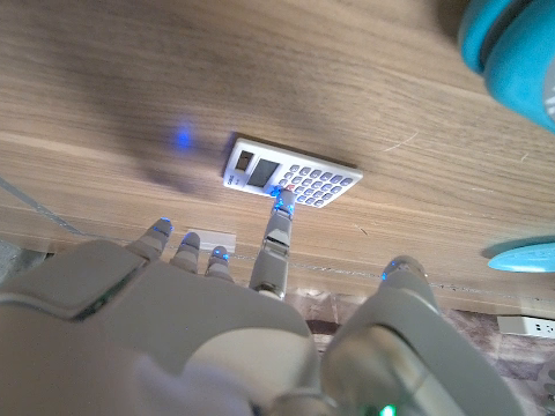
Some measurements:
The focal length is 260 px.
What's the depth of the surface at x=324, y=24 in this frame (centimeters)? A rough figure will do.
around 10 cm

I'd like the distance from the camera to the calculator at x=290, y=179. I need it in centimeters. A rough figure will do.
around 17 cm

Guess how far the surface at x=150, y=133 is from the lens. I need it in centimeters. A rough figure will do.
around 15 cm

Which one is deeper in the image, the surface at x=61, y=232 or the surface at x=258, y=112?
the surface at x=61, y=232

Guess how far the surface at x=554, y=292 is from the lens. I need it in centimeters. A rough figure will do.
around 48 cm

